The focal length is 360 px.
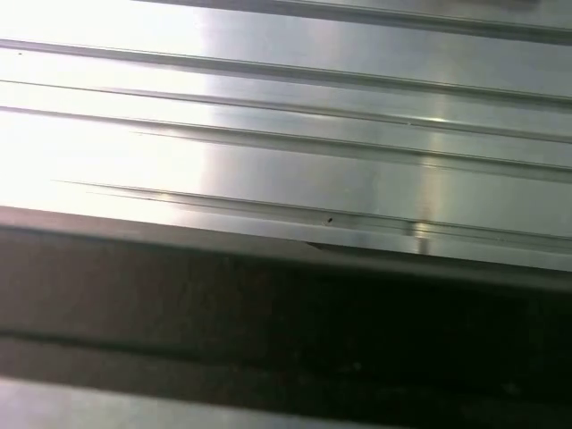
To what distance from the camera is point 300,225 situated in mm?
208

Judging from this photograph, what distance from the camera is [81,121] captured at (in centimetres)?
20.4

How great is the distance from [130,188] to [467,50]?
211 mm

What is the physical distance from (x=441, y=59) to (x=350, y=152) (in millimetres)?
74

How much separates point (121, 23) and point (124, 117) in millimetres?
53

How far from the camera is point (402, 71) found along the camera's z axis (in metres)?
0.20

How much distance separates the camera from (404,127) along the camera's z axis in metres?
0.20

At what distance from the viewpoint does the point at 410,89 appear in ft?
0.67

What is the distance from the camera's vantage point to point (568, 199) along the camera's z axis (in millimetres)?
200

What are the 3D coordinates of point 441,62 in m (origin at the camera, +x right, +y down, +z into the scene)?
(0.090, -0.090, 0.201)

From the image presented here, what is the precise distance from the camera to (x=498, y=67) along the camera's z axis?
0.20 m

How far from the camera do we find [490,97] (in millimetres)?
201

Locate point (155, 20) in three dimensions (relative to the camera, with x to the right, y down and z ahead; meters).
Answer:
(-0.074, -0.114, 0.201)

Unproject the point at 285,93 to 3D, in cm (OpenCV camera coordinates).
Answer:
(0.0, -7.3, 20.3)

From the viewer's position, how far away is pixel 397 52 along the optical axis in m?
0.20

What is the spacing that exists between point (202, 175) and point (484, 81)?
17.1 centimetres

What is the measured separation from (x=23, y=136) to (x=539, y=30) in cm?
30.2

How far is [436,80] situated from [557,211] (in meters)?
0.10
